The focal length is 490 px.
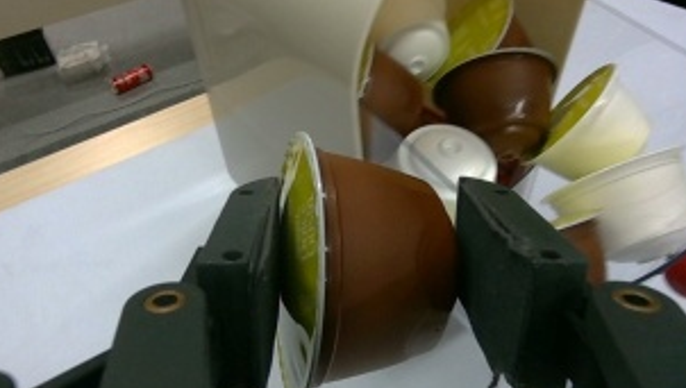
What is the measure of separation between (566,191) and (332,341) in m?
0.13

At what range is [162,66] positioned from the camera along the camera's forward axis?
6.153 ft

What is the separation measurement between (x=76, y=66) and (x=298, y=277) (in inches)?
80.72

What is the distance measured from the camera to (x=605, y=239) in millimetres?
175

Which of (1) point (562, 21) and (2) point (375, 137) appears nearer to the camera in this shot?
(2) point (375, 137)

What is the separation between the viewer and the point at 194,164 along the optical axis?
1.298ft

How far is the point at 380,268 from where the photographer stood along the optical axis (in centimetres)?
8.5

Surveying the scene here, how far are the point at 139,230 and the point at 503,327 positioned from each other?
0.32 m

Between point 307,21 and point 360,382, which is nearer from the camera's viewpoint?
point 307,21

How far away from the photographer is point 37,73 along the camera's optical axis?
1.89 metres

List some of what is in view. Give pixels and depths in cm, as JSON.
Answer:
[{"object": "dispenser", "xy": [303, 21], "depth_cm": 16.7}, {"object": "brown capsule", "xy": [371, 255], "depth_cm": 8.4}]

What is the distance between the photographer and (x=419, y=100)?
0.20m

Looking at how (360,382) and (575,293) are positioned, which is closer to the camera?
(575,293)

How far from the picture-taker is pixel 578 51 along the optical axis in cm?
22.6

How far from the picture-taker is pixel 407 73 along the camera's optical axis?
205mm

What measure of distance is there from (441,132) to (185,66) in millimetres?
1859

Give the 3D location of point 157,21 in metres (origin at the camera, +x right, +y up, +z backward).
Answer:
(-0.824, 0.768, -2.146)

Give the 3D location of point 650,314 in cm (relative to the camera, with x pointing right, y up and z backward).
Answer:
(4.0, -1.6, -6.5)
